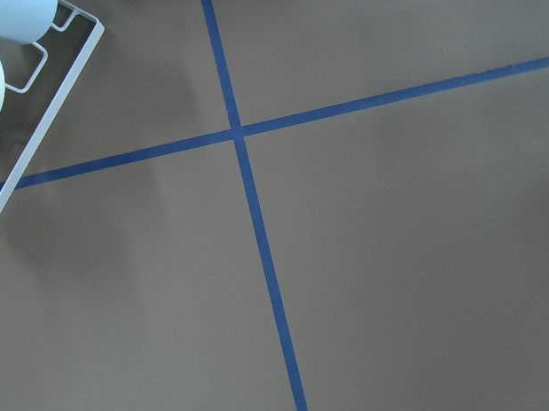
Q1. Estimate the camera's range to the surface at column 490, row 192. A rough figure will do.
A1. 38 cm

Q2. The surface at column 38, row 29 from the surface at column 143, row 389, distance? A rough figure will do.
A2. 31 cm

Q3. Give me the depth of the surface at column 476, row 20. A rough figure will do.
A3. 39 cm

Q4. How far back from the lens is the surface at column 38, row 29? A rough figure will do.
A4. 30 cm

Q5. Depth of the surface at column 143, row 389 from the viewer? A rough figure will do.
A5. 37 cm

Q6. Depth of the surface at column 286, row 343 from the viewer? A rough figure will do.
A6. 37 cm

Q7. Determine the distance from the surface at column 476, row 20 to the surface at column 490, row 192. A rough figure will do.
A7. 16 cm

